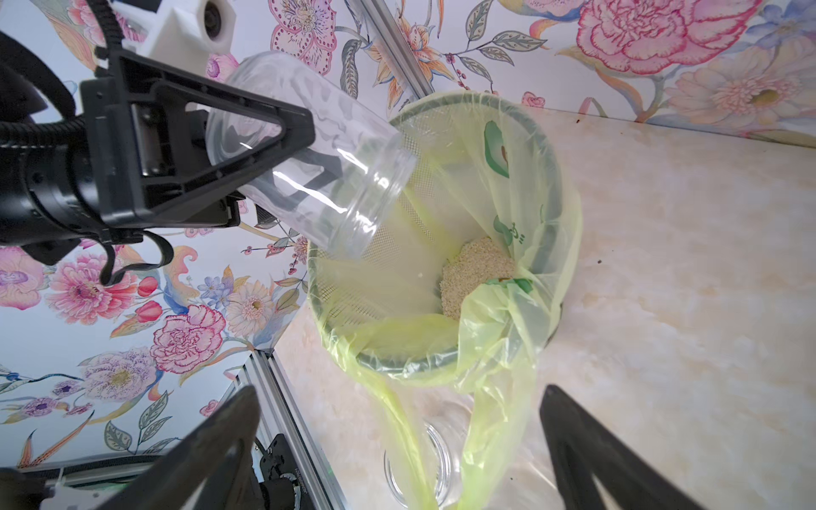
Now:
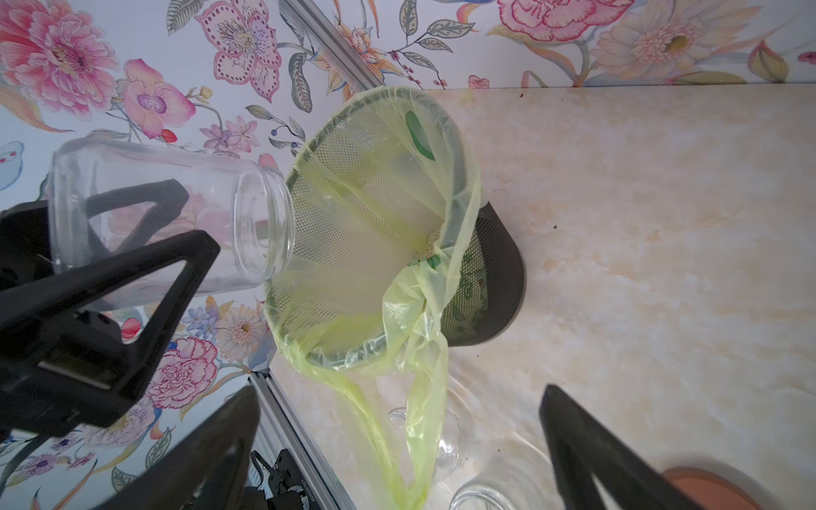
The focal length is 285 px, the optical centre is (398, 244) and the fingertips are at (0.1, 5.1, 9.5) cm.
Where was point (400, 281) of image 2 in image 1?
[479, 298]
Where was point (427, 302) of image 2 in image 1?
[514, 328]
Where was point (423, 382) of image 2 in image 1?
[487, 408]
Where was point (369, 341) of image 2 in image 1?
[435, 354]
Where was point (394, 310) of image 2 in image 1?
[472, 328]
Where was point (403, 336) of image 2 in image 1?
[475, 357]
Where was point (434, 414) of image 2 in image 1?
[503, 446]
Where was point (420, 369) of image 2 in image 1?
[489, 395]
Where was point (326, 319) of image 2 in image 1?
[367, 318]
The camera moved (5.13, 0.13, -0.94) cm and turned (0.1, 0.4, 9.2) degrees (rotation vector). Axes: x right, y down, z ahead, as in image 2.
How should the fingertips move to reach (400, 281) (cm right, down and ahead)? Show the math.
In image 1: (479, 298)
Lens distortion: small
Without the rotation = (479, 298) rotated by (-0.1, -0.4, -9.2) degrees = (484, 285)
Parallax in x = 484 - 400 = 84 px
Pixels from centre = 484 - 398 = 86 px
Depth = (focal length * move right - pixels from centre * move ahead) / parallax = (285 * 5.13 - 86 * (-0.94)) / 84 = (1462.05 - (-80.84)) / 84 = 1542.89 / 84 = 18.4 cm
Right of the camera ≈ 0.1 cm
Down from the camera ≈ 2.2 cm
From the fingertips = (right, down, depth) - fingertips = (0.1, 2.2, 18.4) - (0.1, 5.1, 9.5) = (0.0, -2.9, 8.9) cm
Between the fingers? no
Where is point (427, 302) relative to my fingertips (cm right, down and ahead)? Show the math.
In image 1: (514, 328)
Lens distortion: small
Without the rotation = (514, 328) rotated by (-0.1, -0.4, -9.2) degrees = (524, 309)
Parallax in x = 524 - 427 = 97 px
Pixels from centre = 524 - 398 = 126 px
Depth = (focal length * move right - pixels from centre * move ahead) / parallax = (285 * 5.13 - 126 * (-0.94)) / 97 = (1462.05 - (-118.44)) / 97 = 1580.49 / 97 = 16.3 cm
Right of the camera ≈ 1.6 cm
Down from the camera ≈ 3.1 cm
From the fingertips = (right, down, depth) - fingertips = (1.6, 3.1, 16.3) - (0.1, 5.1, 9.5) = (1.5, -2.0, 6.8) cm
Between the fingers? no
